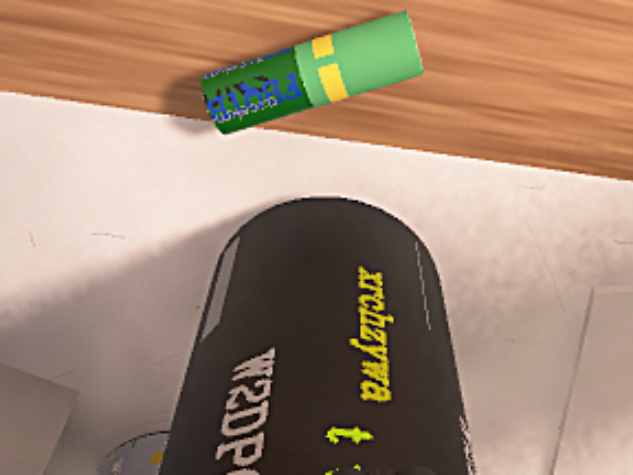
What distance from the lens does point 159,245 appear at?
0.686ft

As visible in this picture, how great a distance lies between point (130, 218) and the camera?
0.674 ft

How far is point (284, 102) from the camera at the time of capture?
174mm

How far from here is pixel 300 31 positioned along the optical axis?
0.180 metres

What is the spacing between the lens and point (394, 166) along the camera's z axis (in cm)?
19.4

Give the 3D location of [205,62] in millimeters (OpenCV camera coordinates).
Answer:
(-26, -41, 185)

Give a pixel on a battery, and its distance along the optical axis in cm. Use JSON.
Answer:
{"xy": [313, 73], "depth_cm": 17.0}

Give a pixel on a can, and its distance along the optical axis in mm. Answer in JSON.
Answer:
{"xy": [253, 467], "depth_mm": 112}

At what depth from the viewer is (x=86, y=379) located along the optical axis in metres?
0.234

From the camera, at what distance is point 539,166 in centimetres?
19.3

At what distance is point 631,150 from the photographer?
0.622ft
